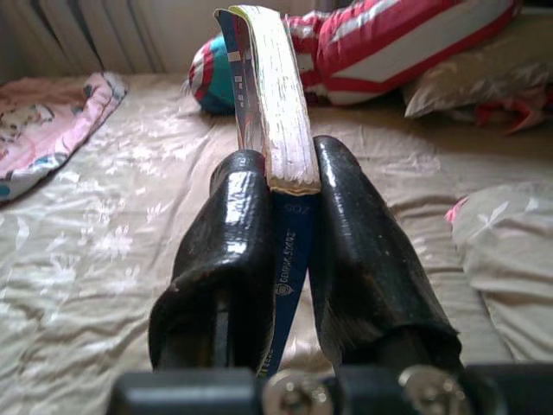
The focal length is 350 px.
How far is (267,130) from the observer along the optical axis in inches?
3.19

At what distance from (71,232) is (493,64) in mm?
976

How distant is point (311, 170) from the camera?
0.073 m

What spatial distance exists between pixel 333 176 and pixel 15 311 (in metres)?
0.651

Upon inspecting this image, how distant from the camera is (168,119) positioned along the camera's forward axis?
105.8cm

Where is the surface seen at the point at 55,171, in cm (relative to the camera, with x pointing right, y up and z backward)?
(-54.8, 8.4, -86.8)

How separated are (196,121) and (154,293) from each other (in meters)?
0.620

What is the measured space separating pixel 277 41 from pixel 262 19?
1.3 cm

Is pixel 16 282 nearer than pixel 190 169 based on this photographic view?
Yes

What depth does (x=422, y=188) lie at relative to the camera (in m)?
0.706

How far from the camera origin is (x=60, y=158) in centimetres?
86.1

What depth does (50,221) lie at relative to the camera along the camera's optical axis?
28.13 inches

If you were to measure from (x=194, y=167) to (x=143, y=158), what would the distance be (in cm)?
15.6

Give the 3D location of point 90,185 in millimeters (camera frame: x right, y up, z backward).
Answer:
(-431, 46, -811)

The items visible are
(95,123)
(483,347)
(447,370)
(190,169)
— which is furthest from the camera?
(95,123)

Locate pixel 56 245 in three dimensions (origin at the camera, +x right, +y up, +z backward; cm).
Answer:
(-41.3, -7.8, -65.7)

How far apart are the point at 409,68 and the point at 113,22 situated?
1.095 meters

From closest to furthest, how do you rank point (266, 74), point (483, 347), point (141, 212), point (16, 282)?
1. point (266, 74)
2. point (483, 347)
3. point (16, 282)
4. point (141, 212)

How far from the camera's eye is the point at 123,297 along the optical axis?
54.9 centimetres

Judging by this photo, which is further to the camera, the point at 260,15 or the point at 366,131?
the point at 366,131

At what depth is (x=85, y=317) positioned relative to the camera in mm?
524

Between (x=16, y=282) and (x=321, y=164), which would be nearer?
(x=321, y=164)

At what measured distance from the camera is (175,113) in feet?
3.570
